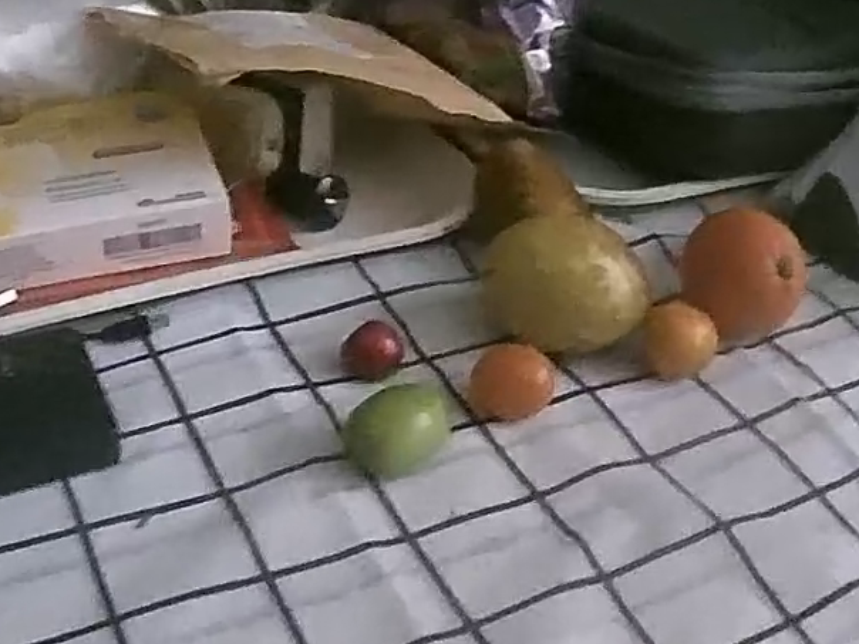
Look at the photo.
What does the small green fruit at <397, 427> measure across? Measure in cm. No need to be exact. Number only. 3
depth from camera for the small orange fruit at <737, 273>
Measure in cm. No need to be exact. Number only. 37
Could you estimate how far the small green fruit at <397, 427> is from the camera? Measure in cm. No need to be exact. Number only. 33
